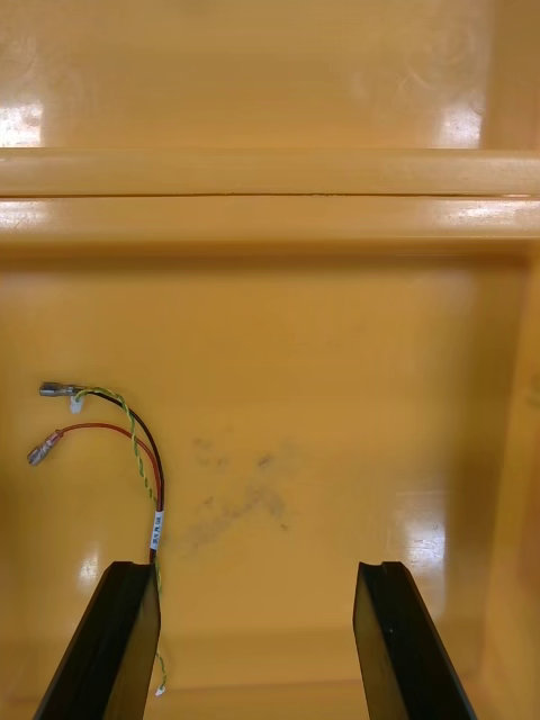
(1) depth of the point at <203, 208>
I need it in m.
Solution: around 0.15 meters
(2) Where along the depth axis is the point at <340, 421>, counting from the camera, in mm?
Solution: around 241 millimeters
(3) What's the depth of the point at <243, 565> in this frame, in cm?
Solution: around 26 centimeters
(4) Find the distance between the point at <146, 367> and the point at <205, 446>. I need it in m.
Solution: around 0.05 meters
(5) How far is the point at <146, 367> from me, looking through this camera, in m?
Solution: around 0.23 meters
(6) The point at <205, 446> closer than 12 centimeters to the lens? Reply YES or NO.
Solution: NO
